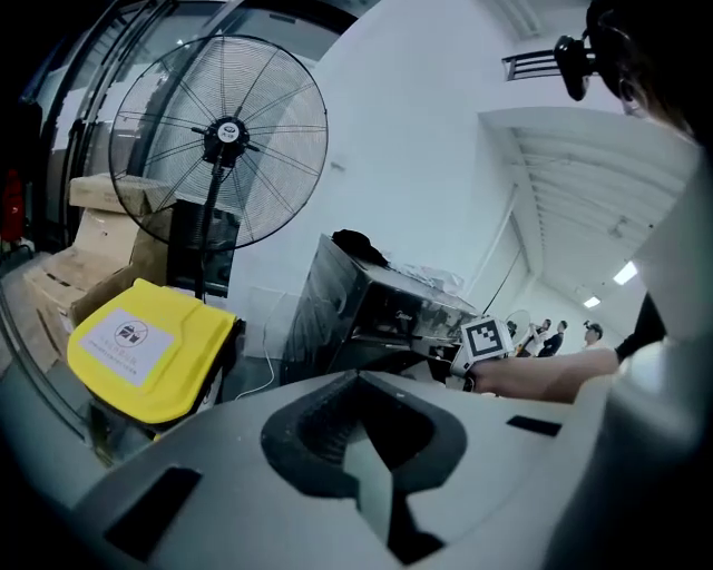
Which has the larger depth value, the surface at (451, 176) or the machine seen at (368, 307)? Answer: the surface at (451, 176)
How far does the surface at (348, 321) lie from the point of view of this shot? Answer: about 13.0 inches
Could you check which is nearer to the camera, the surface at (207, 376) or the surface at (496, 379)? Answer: the surface at (496, 379)
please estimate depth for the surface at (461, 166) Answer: about 43.2 inches
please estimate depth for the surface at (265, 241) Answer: about 33.6 inches
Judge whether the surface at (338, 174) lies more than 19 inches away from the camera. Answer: yep
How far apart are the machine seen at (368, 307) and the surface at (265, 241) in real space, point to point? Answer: about 31.9 inches
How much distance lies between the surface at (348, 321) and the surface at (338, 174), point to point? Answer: about 34.7 inches
